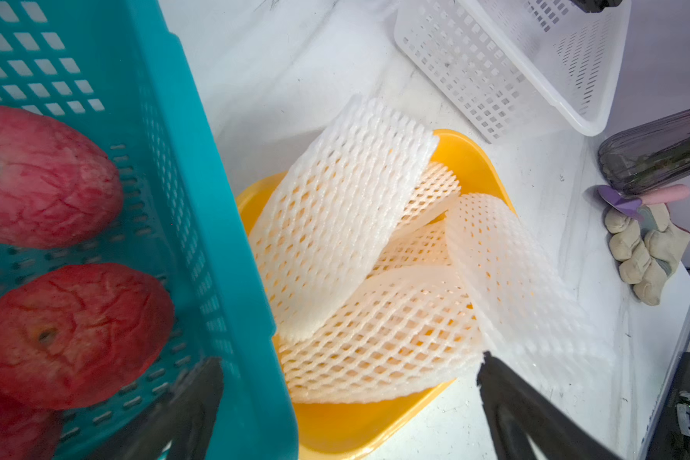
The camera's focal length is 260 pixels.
### Compute the lateral displacement of the teal basket located at 89,65 from the center of the fingertips.
Something like 16.1cm left.

### Would a 3cm advance of the TCP along its approach vector fall short of the red apple located at 56,185?
Yep

### what in-plane offset gets the end effector aligned with the red apple located at 56,185 in the wrist cam view
Needs 14.9cm left and 4.6cm up to point at the red apple located at 56,185.

### Gripper aimed at the yellow tray located at 341,430, within 5cm?
Nope

### Please tell me how far I should go up or down in the end effector's frame to center on the teal basket located at 89,65.
Offset is 9.8cm up.

### Along the direction of approach, how far does the teal basket located at 89,65 lie ahead of the tips?
12.0cm or so.

